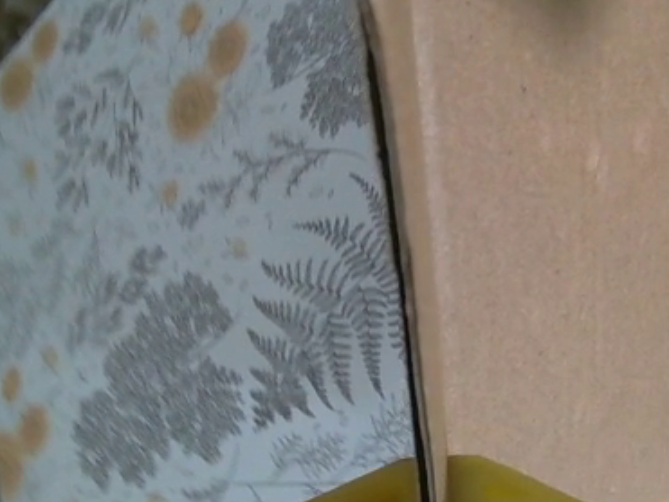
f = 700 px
| pixel <280, 298> z-depth | 383 millimetres. |
| pixel <347, 356> depth from viewpoint | 356 millimetres. |
| depth to pixel <563, 389> | 122 millimetres. |
| distance from camera to pixel <229, 44> | 418 millimetres. |
| nearest pick (pixel <29, 472>, pixel <193, 394>) | Pixel <193, 394>. |
| distance from camera to pixel <2, 472> | 512 millimetres. |
| line length pixel <229, 44> to pixel <29, 472> | 310 millimetres. |
